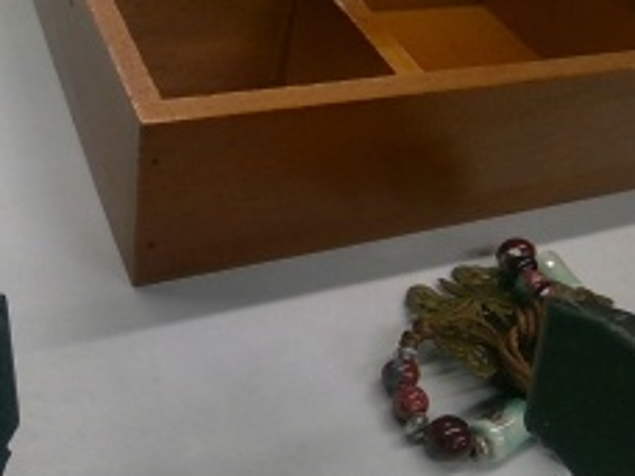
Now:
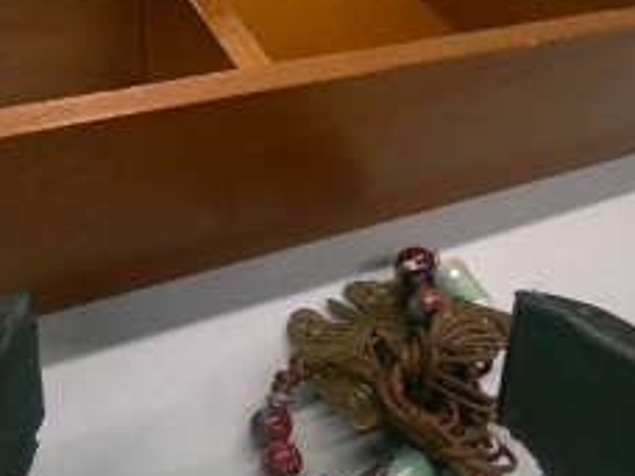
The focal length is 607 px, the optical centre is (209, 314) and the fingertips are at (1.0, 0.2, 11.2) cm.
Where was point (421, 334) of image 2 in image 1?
[534, 303]
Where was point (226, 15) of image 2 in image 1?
[381, 30]
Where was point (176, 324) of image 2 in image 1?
[312, 289]
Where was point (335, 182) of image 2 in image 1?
[453, 178]
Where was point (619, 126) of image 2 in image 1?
out of view
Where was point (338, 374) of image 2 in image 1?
[456, 336]
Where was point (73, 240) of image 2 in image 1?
[245, 209]
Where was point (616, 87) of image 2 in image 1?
out of view
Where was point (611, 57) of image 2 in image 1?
out of view
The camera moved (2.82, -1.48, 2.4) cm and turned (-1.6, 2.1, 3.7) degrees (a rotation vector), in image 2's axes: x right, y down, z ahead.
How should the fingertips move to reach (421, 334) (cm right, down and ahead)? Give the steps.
Match in image 1: (534, 303)
Lens distortion: small
Without the rotation = (534, 303) rotated by (1.6, -2.1, -3.7) degrees = (504, 267)
Shift in x = 504 - 421 = 83 px
Pixels from centre = 504 - 209 = 295 px
Depth = (focal length × move right - pixels from centre × move ahead) / shift = (607 × 2.82 - 295 × 2.4) / 83 = (1711.74 - 708) / 83 = 1003.74 / 83 = 12.1 cm
Right of the camera = (x - centre x) × depth / focal length = (421 - 209) × 12.1 / 607 = 4.2 cm
Down from the camera = (y - centre y) × depth / focal length = (334 - 314) × 12.1 / 607 = 0.4 cm
Offset = (right, down, depth) - fingertips = (4.2, 0.4, 12.1) - (1.0, 0.2, 11.2) = (3.2, 0.2, 0.9) cm
Between the fingers? maybe
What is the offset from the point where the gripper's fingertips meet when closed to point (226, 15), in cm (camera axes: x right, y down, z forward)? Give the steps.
Match in image 1: (381, 30)
Lens distortion: small
Without the rotation = (381, 30) rotated by (1.6, -2.1, -3.7) degrees = (340, 2)
Shift in x = 340 - 226 = 114 px
Pixels from centre = 340 - 209 = 131 px
Depth = (focal length × move right - pixels from centre × move ahead) / shift = (607 × 2.82 - 131 × 2.4) / 114 = (1711.74 - 314.4) / 114 = 1397.34 / 114 = 12.3 cm
Right of the camera = (x - centre x) × depth / focal length = (226 - 209) × 12.3 / 607 = 0.3 cm
Down from the camera = (y - centre y) × depth / focal length = (15 - 314) × 12.3 / 607 = -6.1 cm
Offset = (right, down, depth) - fingertips = (0.3, -6.1, 12.3) - (1.0, 0.2, 11.2) = (-0.7, -6.3, 1.1) cm
Between the fingers? no
